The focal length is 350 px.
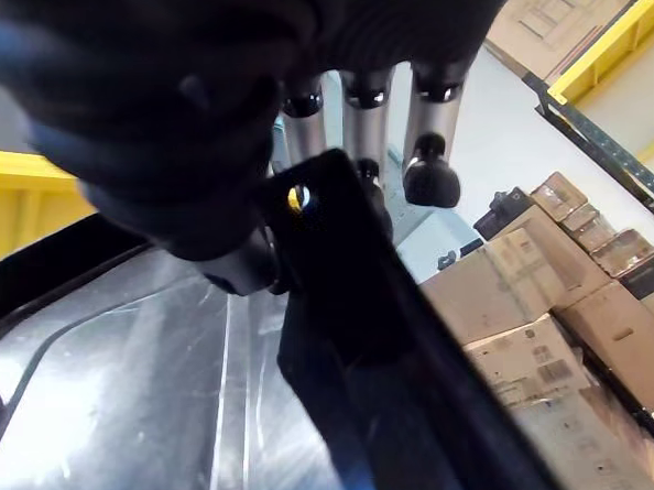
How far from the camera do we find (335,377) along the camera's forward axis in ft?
0.309

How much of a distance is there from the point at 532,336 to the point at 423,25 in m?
1.178

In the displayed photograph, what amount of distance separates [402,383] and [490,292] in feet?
3.858

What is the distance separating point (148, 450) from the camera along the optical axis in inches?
6.08

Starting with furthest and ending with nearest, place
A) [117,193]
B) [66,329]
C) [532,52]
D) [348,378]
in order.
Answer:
[532,52] > [66,329] > [348,378] > [117,193]

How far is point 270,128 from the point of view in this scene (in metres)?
0.067

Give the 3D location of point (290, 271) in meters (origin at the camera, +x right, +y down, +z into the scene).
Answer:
(-0.012, 0.008, 0.107)

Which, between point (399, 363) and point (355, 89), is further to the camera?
point (355, 89)

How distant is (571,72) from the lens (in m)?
1.203

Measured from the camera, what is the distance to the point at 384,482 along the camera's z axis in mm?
81

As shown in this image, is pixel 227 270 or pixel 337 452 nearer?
pixel 227 270

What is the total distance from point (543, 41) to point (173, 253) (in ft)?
5.275

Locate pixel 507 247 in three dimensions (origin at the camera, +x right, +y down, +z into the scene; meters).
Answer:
(0.587, 0.008, 1.179)

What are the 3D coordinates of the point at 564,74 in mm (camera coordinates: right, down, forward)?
(773, -556, 1214)

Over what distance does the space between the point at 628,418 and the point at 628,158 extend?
0.796 m

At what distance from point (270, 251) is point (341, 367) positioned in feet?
0.124

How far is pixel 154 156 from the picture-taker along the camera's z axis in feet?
0.191

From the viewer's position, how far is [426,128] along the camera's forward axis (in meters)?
0.135

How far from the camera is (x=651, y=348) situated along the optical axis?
3.638 ft

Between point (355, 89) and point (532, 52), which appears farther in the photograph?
point (532, 52)

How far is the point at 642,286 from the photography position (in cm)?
113.0

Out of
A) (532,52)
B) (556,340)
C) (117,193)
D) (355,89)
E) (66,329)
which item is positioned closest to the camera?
(117,193)
